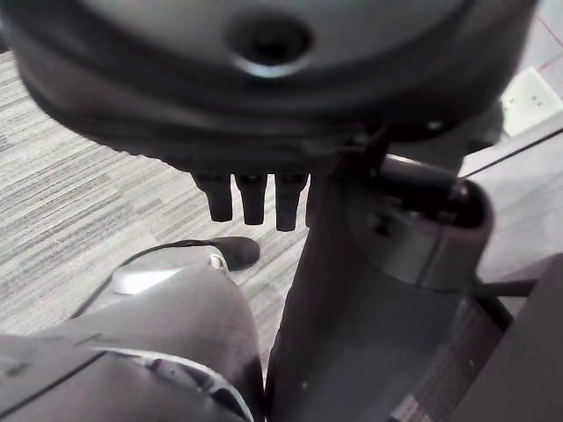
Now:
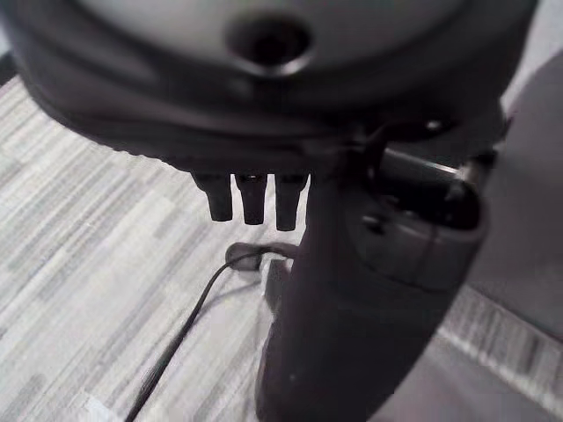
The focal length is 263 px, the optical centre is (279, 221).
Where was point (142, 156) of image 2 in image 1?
on the gripper
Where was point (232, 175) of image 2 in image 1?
on the gripper
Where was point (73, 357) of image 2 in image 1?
out of view
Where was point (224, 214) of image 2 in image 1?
on the gripper
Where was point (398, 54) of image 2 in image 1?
on the gripper
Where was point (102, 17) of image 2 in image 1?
on the gripper
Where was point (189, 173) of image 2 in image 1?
on the gripper
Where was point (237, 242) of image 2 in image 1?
moved
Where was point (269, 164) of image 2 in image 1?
on the gripper
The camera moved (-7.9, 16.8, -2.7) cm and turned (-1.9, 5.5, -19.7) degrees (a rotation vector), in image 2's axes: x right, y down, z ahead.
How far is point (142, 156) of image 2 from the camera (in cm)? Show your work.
Same point in image 1: it moves with the camera, so can't triangulate
Depth ≈ 4.6 cm
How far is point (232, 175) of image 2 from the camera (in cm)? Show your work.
Same point in image 1: it moves with the camera, so can't triangulate
Depth ≈ 5.3 cm
